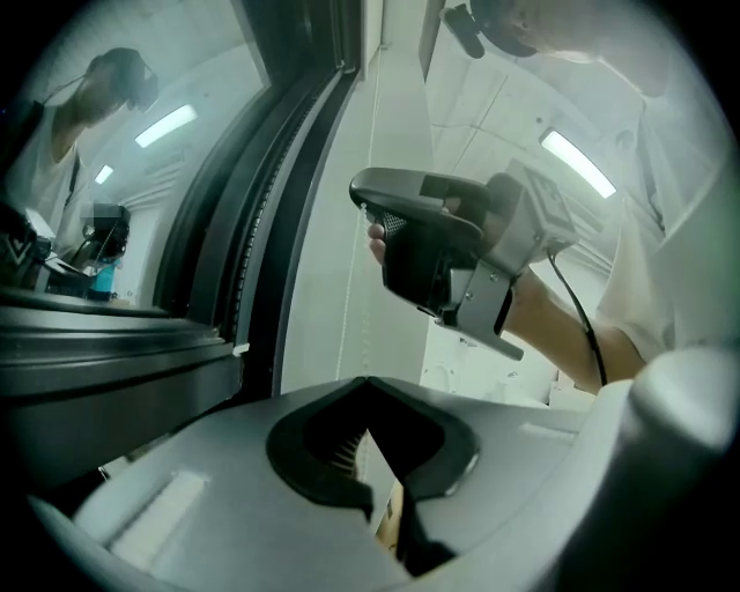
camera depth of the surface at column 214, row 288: 18.7 centimetres
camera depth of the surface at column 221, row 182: 20.2 centimetres
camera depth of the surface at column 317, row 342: 27.0 centimetres
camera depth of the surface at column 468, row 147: 131.8 centimetres
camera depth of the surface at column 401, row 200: 11.2 centimetres
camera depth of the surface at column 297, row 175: 26.0 centimetres
